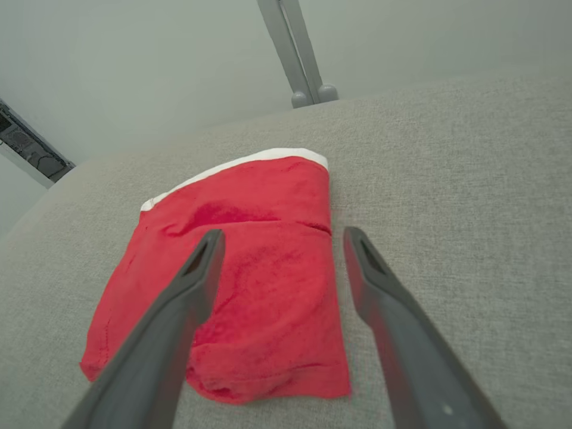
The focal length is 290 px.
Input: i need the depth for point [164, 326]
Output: 6.8 cm
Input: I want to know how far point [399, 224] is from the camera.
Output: 19.8 cm
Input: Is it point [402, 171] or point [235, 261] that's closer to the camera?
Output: point [235, 261]
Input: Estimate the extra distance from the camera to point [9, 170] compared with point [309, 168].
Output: 60.6 cm
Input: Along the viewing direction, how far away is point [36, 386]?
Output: 23.3 cm
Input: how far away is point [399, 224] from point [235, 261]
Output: 11.0 cm
